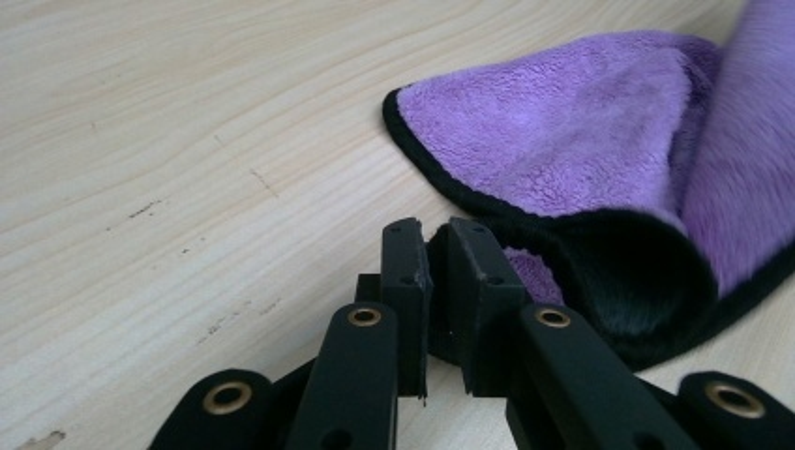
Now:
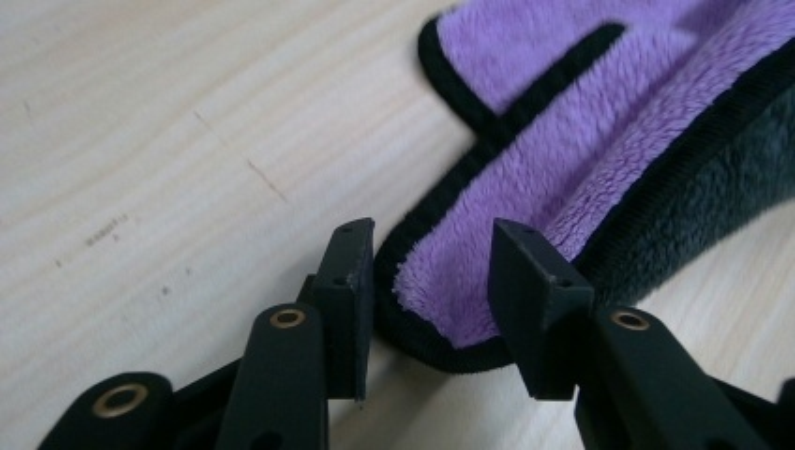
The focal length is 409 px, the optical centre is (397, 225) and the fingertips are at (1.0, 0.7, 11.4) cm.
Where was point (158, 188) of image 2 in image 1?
[184, 183]
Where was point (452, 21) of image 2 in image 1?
[408, 93]
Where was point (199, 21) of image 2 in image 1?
[222, 75]
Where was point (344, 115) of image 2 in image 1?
[323, 144]
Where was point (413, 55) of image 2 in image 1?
[378, 113]
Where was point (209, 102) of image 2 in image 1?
[225, 129]
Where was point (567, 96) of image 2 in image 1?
[491, 149]
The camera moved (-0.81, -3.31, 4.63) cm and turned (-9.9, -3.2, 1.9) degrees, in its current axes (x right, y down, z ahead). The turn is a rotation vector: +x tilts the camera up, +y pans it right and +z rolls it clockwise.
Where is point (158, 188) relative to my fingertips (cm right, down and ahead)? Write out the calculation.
In image 1: (184, 183)
Lens distortion: small
Corrected for the turn = (184, 183) rotated by (9.9, 3.2, -1.9) degrees = (204, 119)
Shift in y = 119 - 188 = -69 px
Pixels from centre = 119 - 225 = -106 px
Depth = (focal length × move down - pixels from centre × move ahead) / shift = (409 × (-3.31) - (-106) × 4.63) / (-69) = (-1353.79 - (-490.78)) / (-69) = -863.01 / (-69) = 12.5 cm
Right of the camera = (x - centre x) × depth / focal length = (158 - 397) × 12.5 / 409 = -7.3 cm
Down from the camera = (y - centre y) × depth / focal length = (188 - 225) × 12.5 / 409 = -1.1 cm
From the fingertips = (right, down, depth) - fingertips = (-7.3, -1.1, 12.5) - (1.0, 0.7, 11.4) = (-8.3, -1.8, 1.1) cm
Would the fingertips close on that exact spot? no
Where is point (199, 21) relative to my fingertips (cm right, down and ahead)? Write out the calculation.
In image 1: (222, 75)
Lens distortion: small
Corrected for the turn = (222, 75) rotated by (9.9, 3.2, -1.9) degrees = (229, -1)
Shift in x = 229 - 199 = 30 px
Pixels from centre = 229 - 397 = -168 px
Depth = (focal length × move right - pixels from centre × move ahead) / shift = (409 × (-0.81) - (-168) × 4.63) / 30 = (-331.29 - (-777.84)) / 30 = 446.55 / 30 = 14.9 cm
Right of the camera = (x - centre x) × depth / focal length = (199 - 397) × 14.9 / 409 = -7.2 cm
Down from the camera = (y - centre y) × depth / focal length = (21 - 225) × 14.9 / 409 = -7.4 cm
From the fingertips = (right, down, depth) - fingertips = (-7.2, -7.4, 14.9) - (1.0, 0.7, 11.4) = (-8.2, -8.1, 3.5) cm
Would the fingertips close on that exact spot? no
